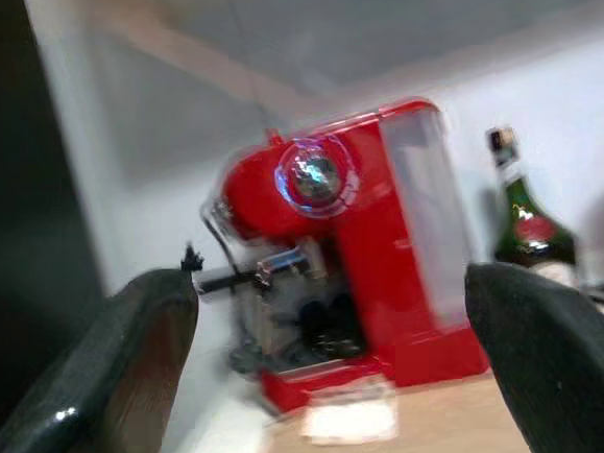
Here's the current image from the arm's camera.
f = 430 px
depth of the red coffee machine at (358, 240)
[1] 430 millimeters
[2] 943 millimeters

1

Could you check which is nearer to the camera, the point at (545, 407) or the point at (363, 262)?
[1] the point at (363, 262)
[2] the point at (545, 407)

2

Tell me the distance from the viewpoint to the point at (383, 337).
[1] 428 millimeters
[2] 252 millimeters
[3] 1235 millimeters
[4] 727 millimeters

1

what depth is the point at (376, 312) at
[1] 892 millimeters
[2] 1854 millimeters
[3] 429 millimeters
[4] 206 millimeters

3

From where this photo was taken, how far away is the point at (457, 392)?
[1] 778 millimeters
[2] 397 millimeters

2

